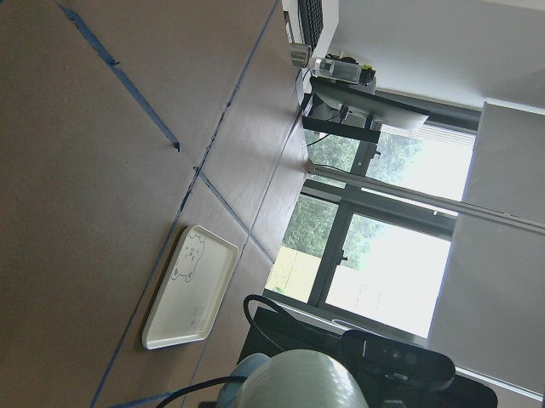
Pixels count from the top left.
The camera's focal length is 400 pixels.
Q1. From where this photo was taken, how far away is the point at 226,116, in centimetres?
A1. About 71.3 centimetres

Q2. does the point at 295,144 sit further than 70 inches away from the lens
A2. No

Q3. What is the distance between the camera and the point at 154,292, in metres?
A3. About 0.641 metres

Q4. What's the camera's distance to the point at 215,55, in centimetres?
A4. About 61.2 centimetres

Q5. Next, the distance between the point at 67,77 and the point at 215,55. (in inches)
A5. About 11.3 inches

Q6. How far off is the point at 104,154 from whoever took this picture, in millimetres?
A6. About 444 millimetres

